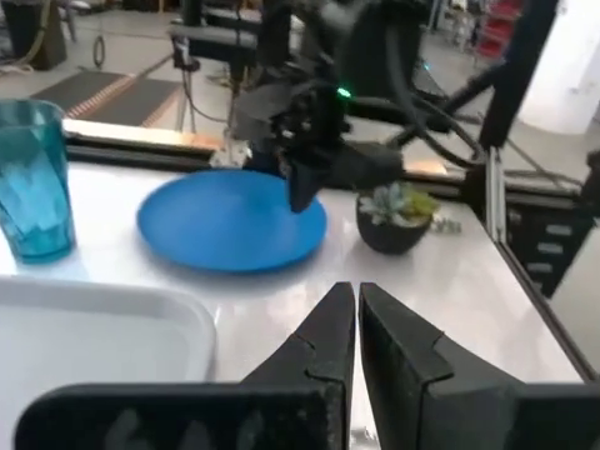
- Does the gap between the lens and the point at x=106, y=341 exceed 50 cm? (Y/N)
- N
- Does the gap between the lens and the point at x=124, y=90 exceed 160 cm? (Y/N)
- Y
- Does the gap between the lens and the point at x=520, y=70 exceed 100 cm? (Y/N)
- N
